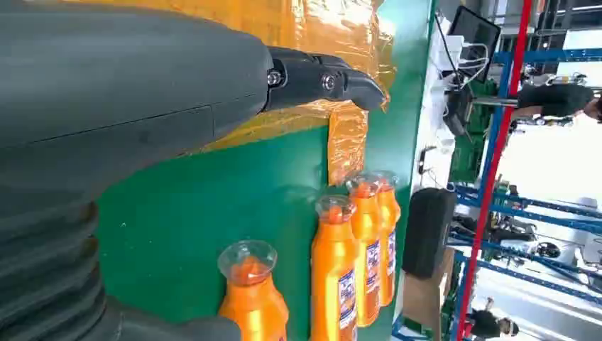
closest between point (348, 112) and point (549, 104): Point (348, 112).
point (302, 45) or point (240, 25) farther away: Point (302, 45).
distance from camera to point (167, 312): 287 millimetres.
line length point (549, 104) to point (348, 112): 3183 millimetres.
